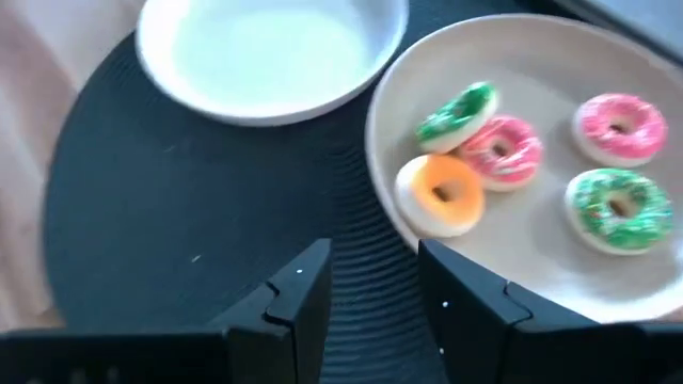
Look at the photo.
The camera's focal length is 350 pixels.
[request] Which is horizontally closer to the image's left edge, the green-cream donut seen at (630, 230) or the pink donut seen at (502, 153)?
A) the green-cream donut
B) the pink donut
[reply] B) the pink donut
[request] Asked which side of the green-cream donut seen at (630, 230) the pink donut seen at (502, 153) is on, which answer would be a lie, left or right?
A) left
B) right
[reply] B) right
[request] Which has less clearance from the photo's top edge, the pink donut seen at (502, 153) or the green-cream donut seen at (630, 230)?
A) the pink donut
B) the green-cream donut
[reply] A) the pink donut
